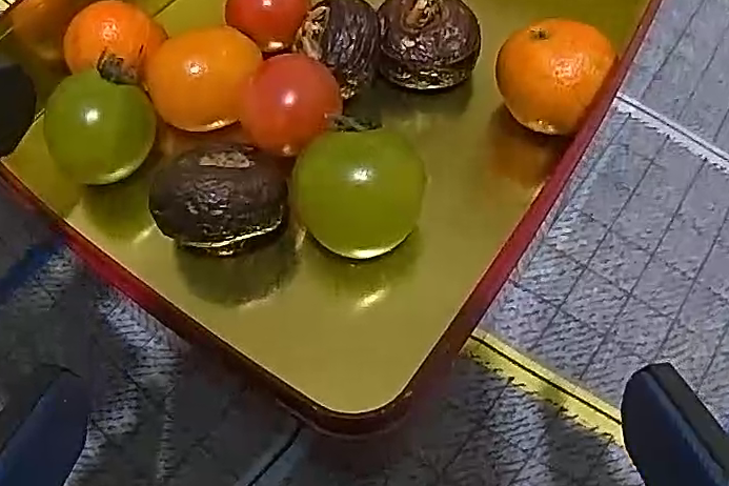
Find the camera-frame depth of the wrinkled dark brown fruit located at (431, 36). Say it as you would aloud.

Eight inches

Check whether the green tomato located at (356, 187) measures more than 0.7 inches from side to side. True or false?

True

